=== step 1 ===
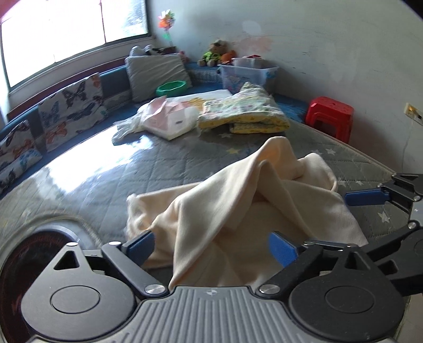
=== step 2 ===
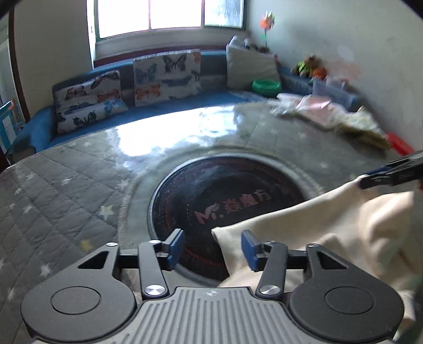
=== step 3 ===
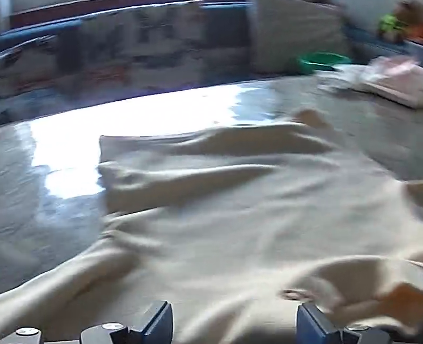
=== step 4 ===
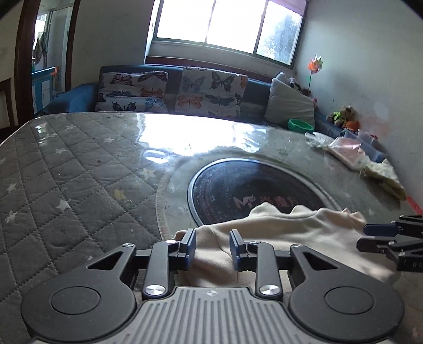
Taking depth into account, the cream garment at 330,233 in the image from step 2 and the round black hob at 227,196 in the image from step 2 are 15.0 cm apart.
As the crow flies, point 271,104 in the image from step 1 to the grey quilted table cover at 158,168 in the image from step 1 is 28.6 cm.
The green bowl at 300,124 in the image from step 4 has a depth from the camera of 168.3 cm.
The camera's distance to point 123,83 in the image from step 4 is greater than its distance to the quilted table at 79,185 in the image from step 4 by 112.2 cm.
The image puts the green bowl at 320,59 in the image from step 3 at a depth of 189.3 cm.
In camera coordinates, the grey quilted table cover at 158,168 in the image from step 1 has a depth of 31.4 cm.
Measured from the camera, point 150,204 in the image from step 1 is 23.0 cm away.
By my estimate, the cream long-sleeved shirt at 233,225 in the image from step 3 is 31.5 cm from the camera.
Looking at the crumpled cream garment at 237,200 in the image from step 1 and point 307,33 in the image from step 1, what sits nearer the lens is the crumpled cream garment at 237,200 in the image from step 1.
